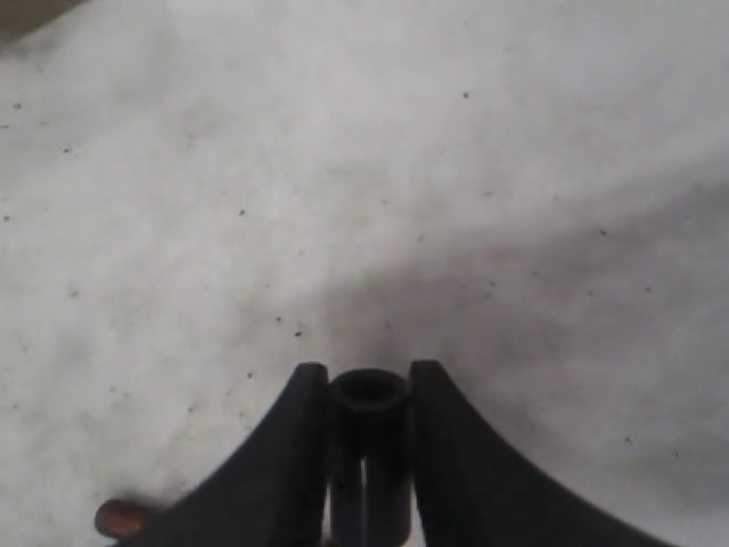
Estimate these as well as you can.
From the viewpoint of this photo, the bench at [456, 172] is 12.4 cm away.
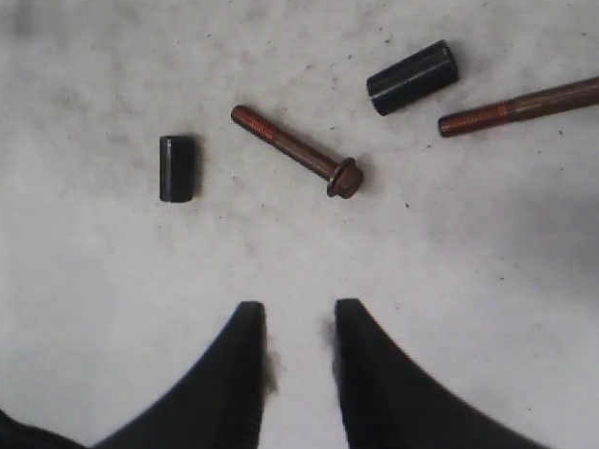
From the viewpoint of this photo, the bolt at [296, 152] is 22.3 cm away.
